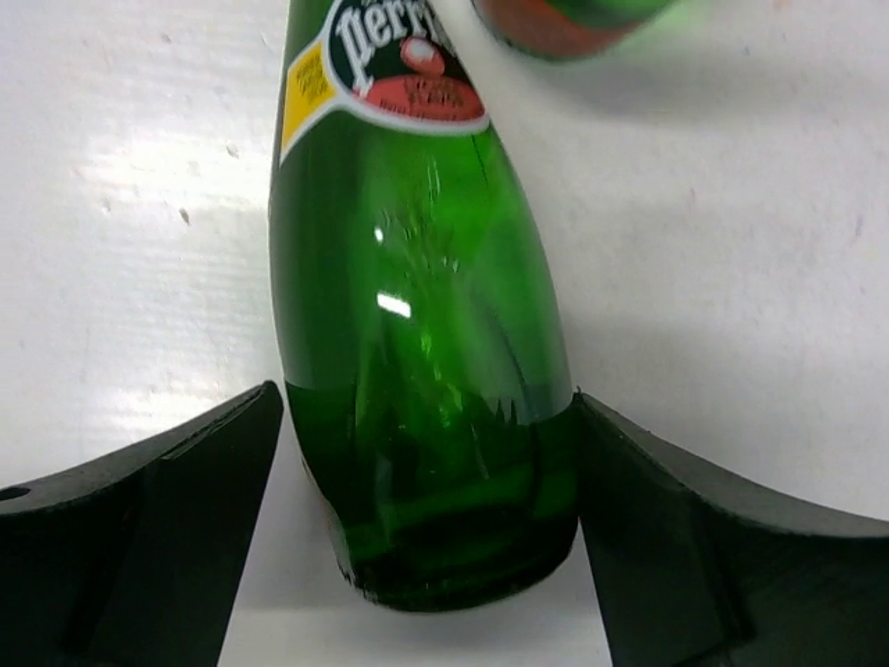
**Question:** you're the gripper. is the green Perrier bottle near (410, 278) less than 80 mm from your fingertips? Return a boolean.
**Answer:** True

